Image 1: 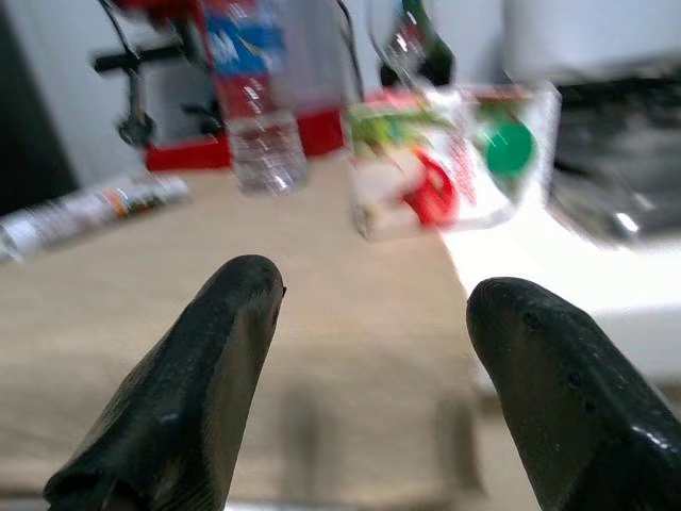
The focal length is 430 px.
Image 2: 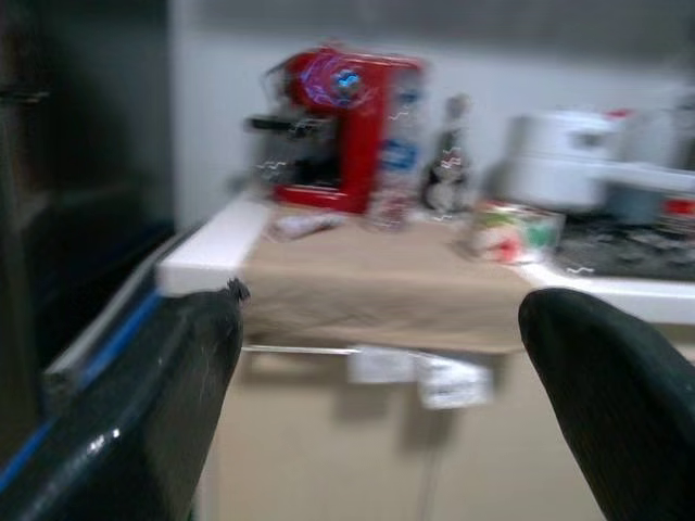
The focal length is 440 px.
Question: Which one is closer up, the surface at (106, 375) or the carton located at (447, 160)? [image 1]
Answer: the surface at (106, 375)

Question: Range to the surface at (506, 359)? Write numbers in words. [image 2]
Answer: fifty-three centimetres

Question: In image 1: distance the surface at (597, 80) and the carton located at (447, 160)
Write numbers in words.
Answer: thirty centimetres

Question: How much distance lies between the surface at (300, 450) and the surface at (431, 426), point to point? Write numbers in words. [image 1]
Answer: five centimetres

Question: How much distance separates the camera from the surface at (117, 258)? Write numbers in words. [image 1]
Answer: twenty-seven centimetres

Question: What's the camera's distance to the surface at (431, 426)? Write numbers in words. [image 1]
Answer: sixteen centimetres

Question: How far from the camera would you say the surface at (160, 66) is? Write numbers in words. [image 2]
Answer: eighty-one centimetres

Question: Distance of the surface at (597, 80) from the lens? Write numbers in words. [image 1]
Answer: forty-two centimetres

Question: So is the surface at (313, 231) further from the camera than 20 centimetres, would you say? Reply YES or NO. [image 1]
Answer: YES

